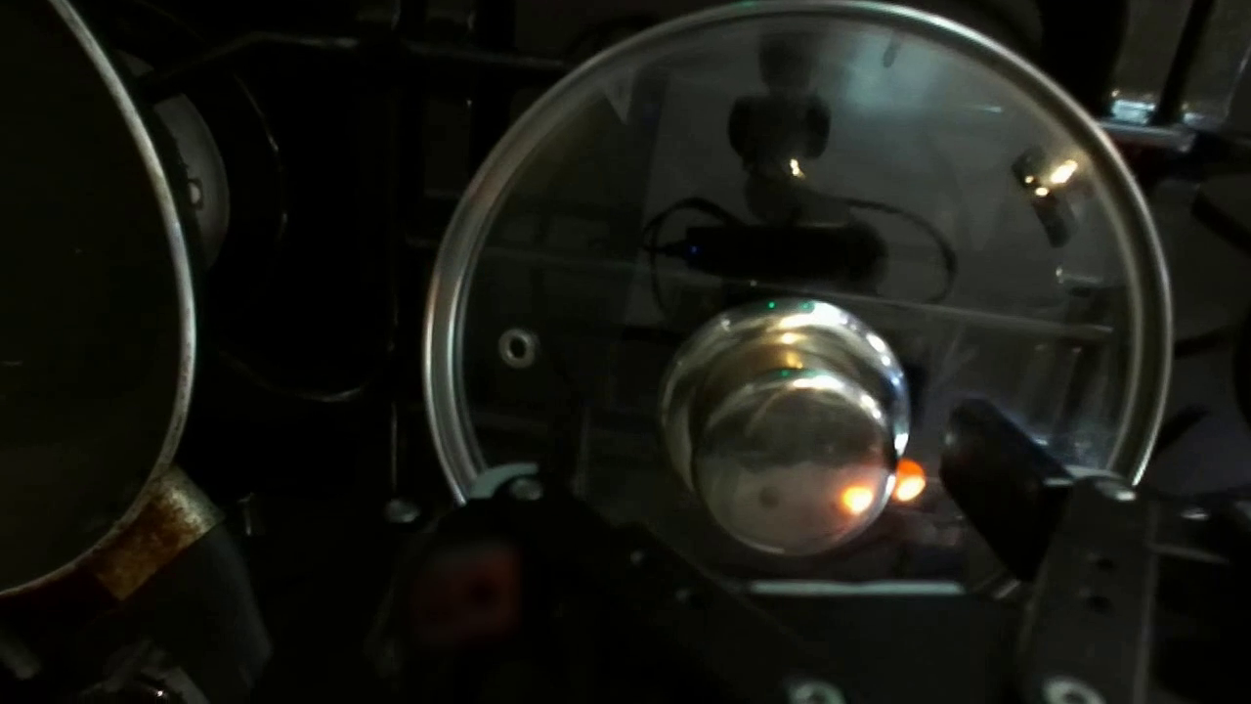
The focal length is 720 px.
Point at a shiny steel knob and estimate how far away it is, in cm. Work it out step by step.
Position in the image: (784, 389)
Opposite edges: (710, 320), (873, 519)
Apparent span = √((873 − 710)² + (519 − 320)²) = 257 px
Actual span ≈ 6.0 cm
Depth = focal length × actual span / apparent span = 720 × 6.0 / 257 = 16.8 cm
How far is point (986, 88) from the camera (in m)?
0.168
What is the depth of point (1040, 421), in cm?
20.1
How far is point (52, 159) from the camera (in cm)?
19.8
